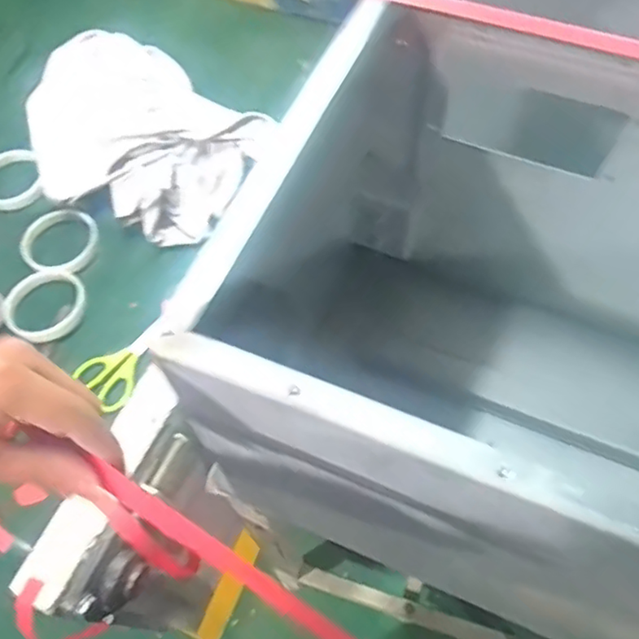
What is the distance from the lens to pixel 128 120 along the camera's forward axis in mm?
757

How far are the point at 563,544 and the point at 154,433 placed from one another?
1.362ft

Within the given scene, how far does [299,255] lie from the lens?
62.2 centimetres

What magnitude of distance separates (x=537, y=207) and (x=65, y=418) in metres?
0.424

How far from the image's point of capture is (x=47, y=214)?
71.9cm

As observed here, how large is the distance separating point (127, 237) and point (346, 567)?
2.772ft

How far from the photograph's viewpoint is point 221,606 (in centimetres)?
116.0

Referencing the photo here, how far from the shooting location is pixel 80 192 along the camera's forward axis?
0.714 meters

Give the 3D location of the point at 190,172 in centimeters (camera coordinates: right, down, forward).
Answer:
(-15.0, -17.1, 71.6)

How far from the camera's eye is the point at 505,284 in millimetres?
619

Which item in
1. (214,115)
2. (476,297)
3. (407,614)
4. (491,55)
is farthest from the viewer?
(407,614)

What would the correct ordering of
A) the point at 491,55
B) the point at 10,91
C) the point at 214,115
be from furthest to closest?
the point at 10,91
the point at 214,115
the point at 491,55

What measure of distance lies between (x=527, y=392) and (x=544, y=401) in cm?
2.1

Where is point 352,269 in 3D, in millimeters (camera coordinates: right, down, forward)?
(35, -52, 640)

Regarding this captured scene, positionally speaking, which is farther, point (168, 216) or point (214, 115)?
point (214, 115)

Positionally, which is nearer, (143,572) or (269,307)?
(143,572)

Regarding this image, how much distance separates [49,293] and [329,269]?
0.319 meters

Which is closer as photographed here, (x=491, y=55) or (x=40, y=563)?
(x=491, y=55)

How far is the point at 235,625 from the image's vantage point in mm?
1186

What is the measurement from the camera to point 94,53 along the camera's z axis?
0.810m

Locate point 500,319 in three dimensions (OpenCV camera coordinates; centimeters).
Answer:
(18.4, 0.0, 62.7)

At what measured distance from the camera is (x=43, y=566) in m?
0.533

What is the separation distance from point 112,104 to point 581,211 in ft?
1.849
